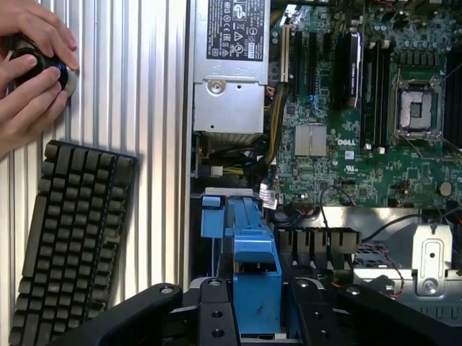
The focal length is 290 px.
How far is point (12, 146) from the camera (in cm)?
40.5
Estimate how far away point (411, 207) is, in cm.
41.5
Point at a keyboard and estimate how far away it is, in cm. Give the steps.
Position in the image: (72, 238)
Opposite edges: (28, 242), (115, 258)
Apparent size = √((115 - 28)² + (258 - 242)²) = 88 px
Actual size ≈ 12.1 cm
Distance from the camera = focal length · actual size / apparent size = 290 · 12.1 / 88 = 39.9 cm
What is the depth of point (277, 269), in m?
0.12
